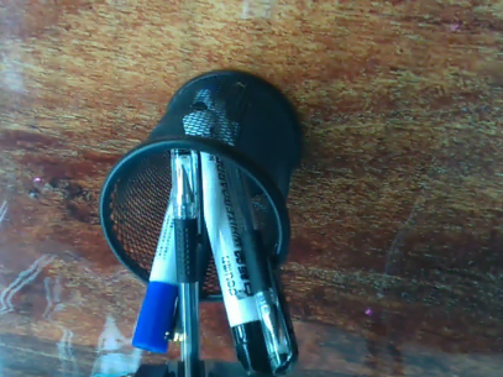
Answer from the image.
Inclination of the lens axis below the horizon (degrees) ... 58°
